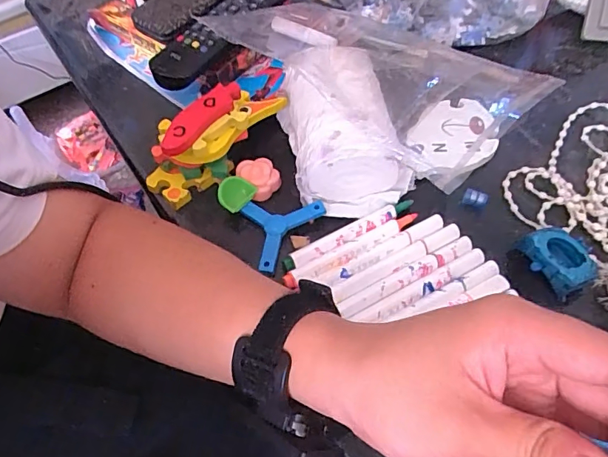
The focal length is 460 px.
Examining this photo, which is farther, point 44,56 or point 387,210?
point 44,56

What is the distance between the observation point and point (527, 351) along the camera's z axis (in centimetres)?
17.4

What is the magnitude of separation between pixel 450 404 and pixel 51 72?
0.894 m

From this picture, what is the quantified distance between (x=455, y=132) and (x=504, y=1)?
0.600 feet

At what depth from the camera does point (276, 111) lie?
393 millimetres

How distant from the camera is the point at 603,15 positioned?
0.463 meters

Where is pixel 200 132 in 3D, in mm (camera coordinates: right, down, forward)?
(-79, -73, 347)

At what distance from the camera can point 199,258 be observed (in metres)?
0.285

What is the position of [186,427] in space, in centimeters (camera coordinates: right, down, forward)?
(-9.5, 16.0, 36.3)

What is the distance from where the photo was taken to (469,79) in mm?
412

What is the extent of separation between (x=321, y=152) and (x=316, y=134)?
18 mm

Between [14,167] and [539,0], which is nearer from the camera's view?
[14,167]

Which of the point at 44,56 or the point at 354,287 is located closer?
the point at 354,287

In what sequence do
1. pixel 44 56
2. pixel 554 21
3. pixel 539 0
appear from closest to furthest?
pixel 539 0 < pixel 554 21 < pixel 44 56

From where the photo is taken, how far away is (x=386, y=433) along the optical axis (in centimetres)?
19.0

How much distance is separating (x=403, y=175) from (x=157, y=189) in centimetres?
20.0

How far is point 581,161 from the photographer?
1.263 ft

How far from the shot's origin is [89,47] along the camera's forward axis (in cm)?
48.2

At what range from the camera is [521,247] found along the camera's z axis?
32.5 cm

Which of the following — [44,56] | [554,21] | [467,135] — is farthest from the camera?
[44,56]

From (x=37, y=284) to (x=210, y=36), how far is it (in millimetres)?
255

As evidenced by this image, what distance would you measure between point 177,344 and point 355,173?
6.83 inches

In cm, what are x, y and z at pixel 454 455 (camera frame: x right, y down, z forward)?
(5.7, 8.7, 17.8)
